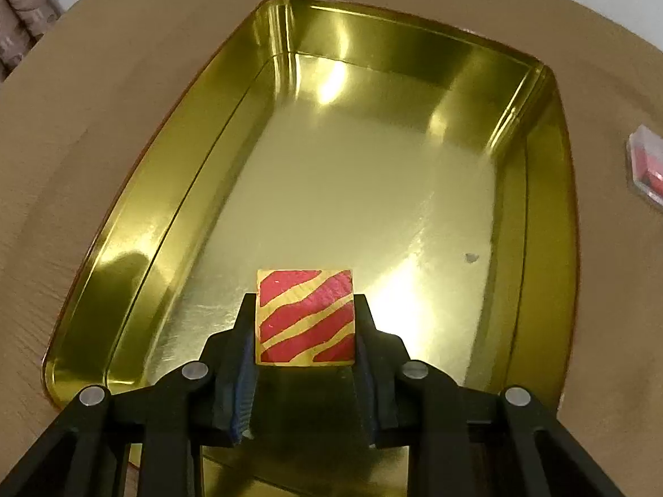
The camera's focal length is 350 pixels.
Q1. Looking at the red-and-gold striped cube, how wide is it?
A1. Roughly 3.1 cm

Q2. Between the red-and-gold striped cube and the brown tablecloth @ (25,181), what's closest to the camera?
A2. The red-and-gold striped cube

